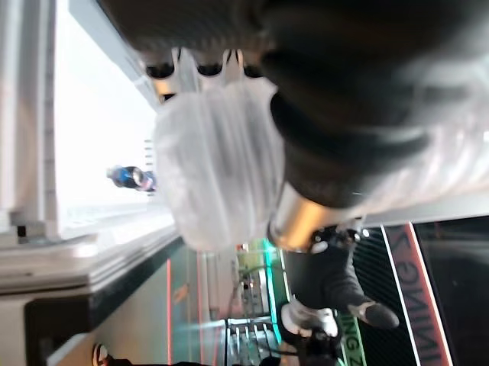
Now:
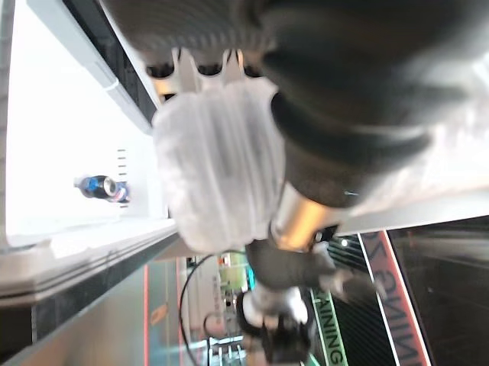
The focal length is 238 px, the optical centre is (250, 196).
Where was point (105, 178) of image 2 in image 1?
[134, 168]
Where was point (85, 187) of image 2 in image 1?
[117, 178]
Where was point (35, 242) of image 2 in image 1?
[82, 234]
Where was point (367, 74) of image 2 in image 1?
on the gripper
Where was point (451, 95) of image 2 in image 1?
on the gripper
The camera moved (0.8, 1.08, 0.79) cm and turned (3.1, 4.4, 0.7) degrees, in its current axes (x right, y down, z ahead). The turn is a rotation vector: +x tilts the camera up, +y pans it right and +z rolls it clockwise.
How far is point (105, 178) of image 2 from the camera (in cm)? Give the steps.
In image 1: (134, 168)
Lens distortion: small
Corrected for the turn = (134, 168) rotated by (-3.1, -4.4, -0.7) degrees = (111, 182)
Parallax in x = 111 - 105 = 6 px, too small to triangulate
Depth ≈ 47.8 cm
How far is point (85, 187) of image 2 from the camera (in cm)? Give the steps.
In image 1: (117, 178)
Lens distortion: small
Corrected for the turn = (117, 178) rotated by (-3.1, -4.4, -0.7) degrees = (92, 192)
Parallax in x = 92 - 85 = 7 px, too small to triangulate
Depth ≈ 45.6 cm
